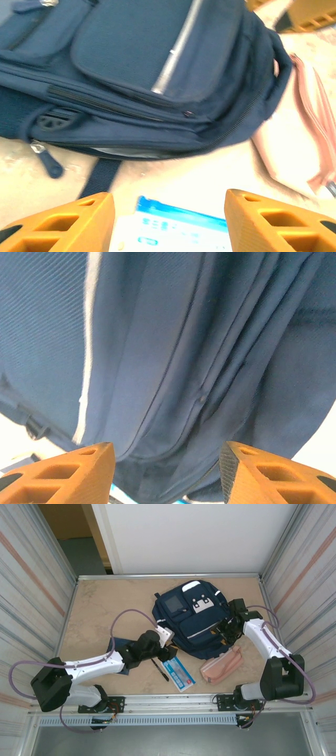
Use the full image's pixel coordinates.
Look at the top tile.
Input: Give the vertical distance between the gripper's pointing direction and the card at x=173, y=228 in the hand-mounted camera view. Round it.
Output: down 0.10 m
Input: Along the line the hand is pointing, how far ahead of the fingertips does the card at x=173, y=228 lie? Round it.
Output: 0.06 m
